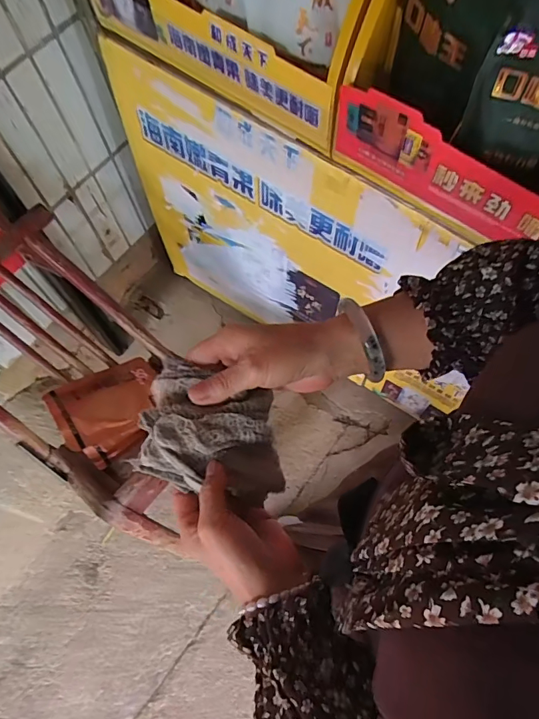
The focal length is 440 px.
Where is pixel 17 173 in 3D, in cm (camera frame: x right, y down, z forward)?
(-45.3, -31.1, 96.2)

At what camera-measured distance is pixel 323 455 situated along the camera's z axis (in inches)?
47.24

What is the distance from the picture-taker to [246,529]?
307mm

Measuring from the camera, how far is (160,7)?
2.457 ft

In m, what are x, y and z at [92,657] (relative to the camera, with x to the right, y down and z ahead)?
(-0.434, 0.758, 1.014)

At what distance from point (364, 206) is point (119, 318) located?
20.31 inches

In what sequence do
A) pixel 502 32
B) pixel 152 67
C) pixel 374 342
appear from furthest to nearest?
pixel 152 67 → pixel 502 32 → pixel 374 342

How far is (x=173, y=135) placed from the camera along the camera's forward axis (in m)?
0.936

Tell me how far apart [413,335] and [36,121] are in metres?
0.888

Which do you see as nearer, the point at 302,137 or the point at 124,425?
the point at 302,137

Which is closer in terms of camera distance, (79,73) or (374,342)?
(374,342)

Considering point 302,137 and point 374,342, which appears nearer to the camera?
point 374,342

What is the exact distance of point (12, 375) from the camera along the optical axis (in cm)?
130.2

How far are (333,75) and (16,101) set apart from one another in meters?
0.549

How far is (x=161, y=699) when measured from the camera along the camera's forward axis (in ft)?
3.116

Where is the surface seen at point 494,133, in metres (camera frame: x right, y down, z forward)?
(0.284, -0.260, 0.588)

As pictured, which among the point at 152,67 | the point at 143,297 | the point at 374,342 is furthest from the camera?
the point at 143,297

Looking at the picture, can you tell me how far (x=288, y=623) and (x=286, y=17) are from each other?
724mm

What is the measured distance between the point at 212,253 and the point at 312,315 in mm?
292

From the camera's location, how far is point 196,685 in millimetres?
960

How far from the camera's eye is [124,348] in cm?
138.2

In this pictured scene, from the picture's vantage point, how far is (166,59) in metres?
0.816

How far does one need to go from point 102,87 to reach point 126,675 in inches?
50.31
